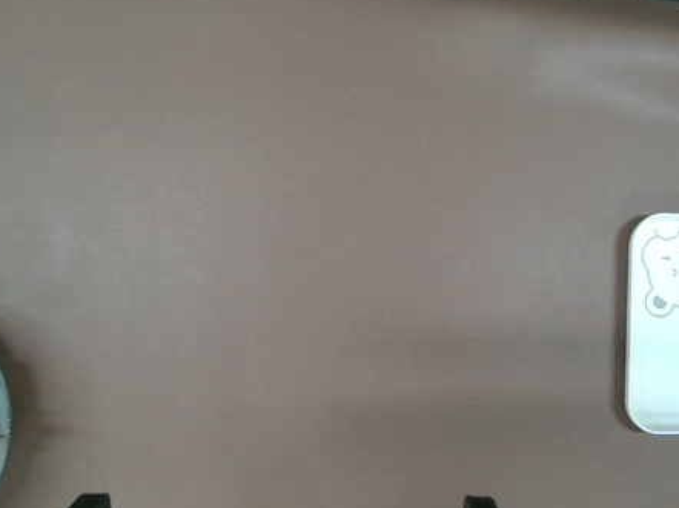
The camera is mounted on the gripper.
**In this image, is the spot at pixel <209, 59> over 0.74 m away from the camera? Write 1 for yes and 0 for no.**
0

**How much distance separates the camera from the spot at pixel <20, 227>?**
0.553 m

**Distance of the spot at pixel <225, 0> from the lens?**
0.588 m

**How much distance separates the camera from the spot at pixel <3, 479>?**
0.535 m

**How far are the spot at pixel <629, 280> and the spot at pixel <177, 447> from each other?**
0.477 m

**what depth is the spot at pixel <249, 333> at**
0.566 m

